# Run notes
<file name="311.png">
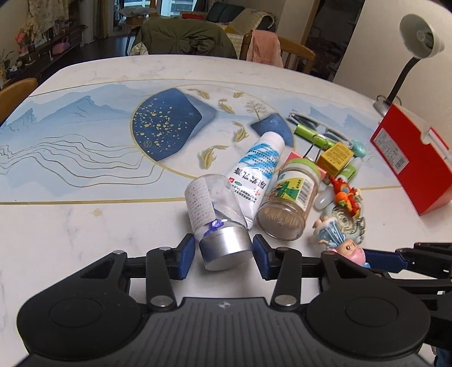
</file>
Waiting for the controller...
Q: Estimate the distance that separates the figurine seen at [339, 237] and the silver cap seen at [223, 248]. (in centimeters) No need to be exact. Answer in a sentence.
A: In the real scene, the figurine seen at [339, 237] and the silver cap seen at [223, 248] are separated by 11 centimetres, point to point.
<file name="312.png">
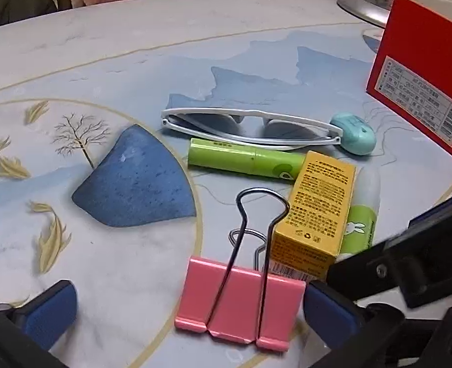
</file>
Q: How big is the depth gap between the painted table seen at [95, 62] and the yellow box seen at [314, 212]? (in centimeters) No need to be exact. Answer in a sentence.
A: Seen from the camera, the painted table seen at [95, 62] lies further off than the yellow box seen at [314, 212] by about 15 centimetres.
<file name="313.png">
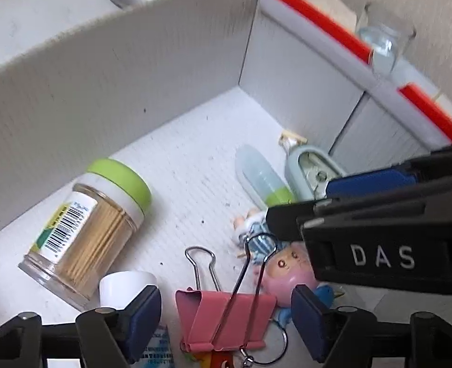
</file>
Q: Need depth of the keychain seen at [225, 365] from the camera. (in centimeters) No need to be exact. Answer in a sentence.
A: Looking through the camera, the keychain seen at [225, 365] is about 17 centimetres away.
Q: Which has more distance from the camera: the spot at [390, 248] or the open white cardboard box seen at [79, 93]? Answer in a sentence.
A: Of the open white cardboard box seen at [79, 93] and the spot at [390, 248], the more distant from the viewpoint is the open white cardboard box seen at [79, 93].
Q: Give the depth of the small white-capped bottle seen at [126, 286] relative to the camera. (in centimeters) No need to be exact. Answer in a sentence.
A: From the viewpoint of this photo, the small white-capped bottle seen at [126, 286] is 17 centimetres away.
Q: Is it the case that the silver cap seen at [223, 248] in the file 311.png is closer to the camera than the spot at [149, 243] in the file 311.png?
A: Yep
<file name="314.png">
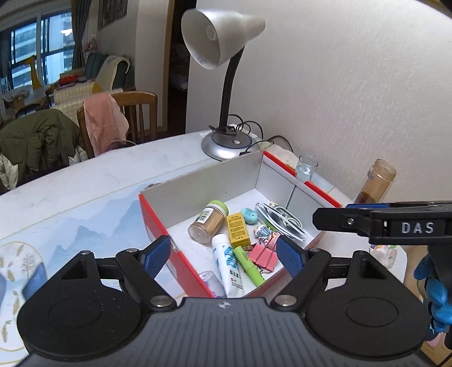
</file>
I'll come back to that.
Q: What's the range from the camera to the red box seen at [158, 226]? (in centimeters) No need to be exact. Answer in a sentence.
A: The red box seen at [158, 226] is at a depth of 27 centimetres.
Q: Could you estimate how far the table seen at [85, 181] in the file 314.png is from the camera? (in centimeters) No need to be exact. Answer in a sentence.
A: The table seen at [85, 181] in the file 314.png appears at a camera distance of 46 centimetres.
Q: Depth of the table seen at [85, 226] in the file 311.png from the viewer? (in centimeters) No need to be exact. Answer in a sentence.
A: The table seen at [85, 226] in the file 311.png has a depth from the camera of 17 centimetres.
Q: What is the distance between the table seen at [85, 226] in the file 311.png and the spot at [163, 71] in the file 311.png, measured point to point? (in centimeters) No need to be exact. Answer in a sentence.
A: Measured point to point, the table seen at [85, 226] in the file 311.png and the spot at [163, 71] in the file 311.png are 37 centimetres apart.
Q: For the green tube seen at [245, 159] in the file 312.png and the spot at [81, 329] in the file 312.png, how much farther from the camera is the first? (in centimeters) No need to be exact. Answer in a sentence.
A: Along the optical axis, the green tube seen at [245, 159] in the file 312.png lies beyond the spot at [81, 329] in the file 312.png by 8 centimetres.
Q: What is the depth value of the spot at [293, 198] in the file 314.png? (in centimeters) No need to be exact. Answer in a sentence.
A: Looking through the camera, the spot at [293, 198] in the file 314.png is about 43 centimetres away.
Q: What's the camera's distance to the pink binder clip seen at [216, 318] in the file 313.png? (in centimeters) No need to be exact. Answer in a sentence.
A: The pink binder clip seen at [216, 318] in the file 313.png sits 16 centimetres from the camera.
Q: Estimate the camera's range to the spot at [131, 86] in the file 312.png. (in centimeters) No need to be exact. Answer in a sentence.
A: The z-distance from the camera to the spot at [131, 86] in the file 312.png is 30 centimetres.
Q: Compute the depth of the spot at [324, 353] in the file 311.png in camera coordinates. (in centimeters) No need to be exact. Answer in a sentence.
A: The image puts the spot at [324, 353] in the file 311.png at a depth of 4 centimetres.
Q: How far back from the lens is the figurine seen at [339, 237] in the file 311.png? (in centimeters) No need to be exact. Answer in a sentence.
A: The range from the camera to the figurine seen at [339, 237] in the file 311.png is 17 centimetres.
